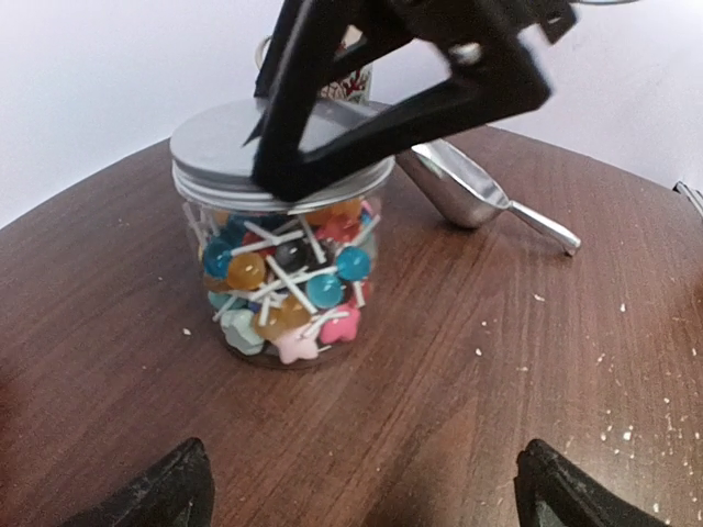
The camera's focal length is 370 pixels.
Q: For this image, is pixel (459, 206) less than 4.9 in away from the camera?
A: Nope
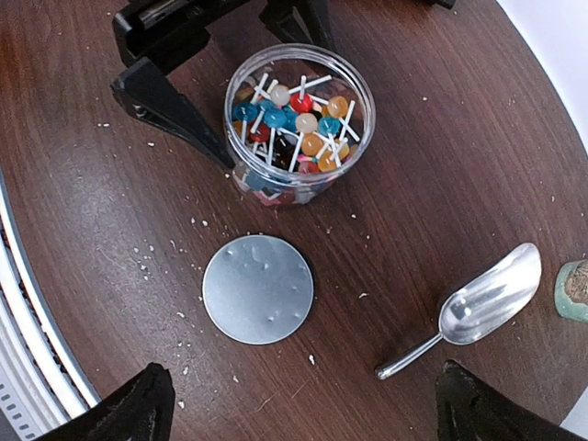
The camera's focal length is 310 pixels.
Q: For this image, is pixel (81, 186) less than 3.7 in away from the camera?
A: Nope
